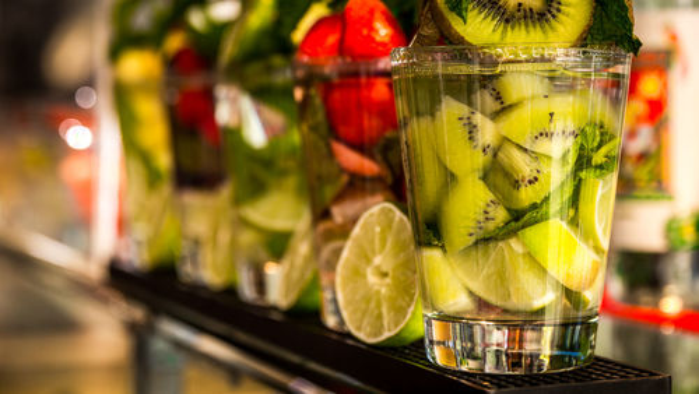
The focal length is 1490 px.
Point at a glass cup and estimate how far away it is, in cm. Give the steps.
Pixel: (512, 197)
Edges: (509, 49), (512, 370)
Span in pixels = sqrt((512 - 509)^2 + (370 - 49)^2) = 321 px
Physical span: about 11.4 cm
Depth = focal length * physical span / span in pixels = 1490 * 11.4 / 321 = 52.9 cm
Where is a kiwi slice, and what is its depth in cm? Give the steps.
Pixel: (552, 120)
Edges: (499, 130), (613, 109)
Span in pixels = sqrt((613 - 499)^2 + (130 - 109)^2) = 116 px
Physical span: about 4.0 cm
Depth = focal length * physical span / span in pixels = 1490 * 4.0 / 116 = 51.4 cm
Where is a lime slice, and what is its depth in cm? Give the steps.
Pixel: (380, 280)
Edges: (378, 204), (383, 344)
Span in pixels = sqrt((383 - 378)^2 + (344 - 204)^2) = 140 px
Physical span: about 5.7 cm
Depth = focal length * physical span / span in pixels = 1490 * 5.7 / 140 = 60.7 cm
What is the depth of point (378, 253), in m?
0.608
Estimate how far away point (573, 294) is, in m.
0.533
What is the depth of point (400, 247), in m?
0.598
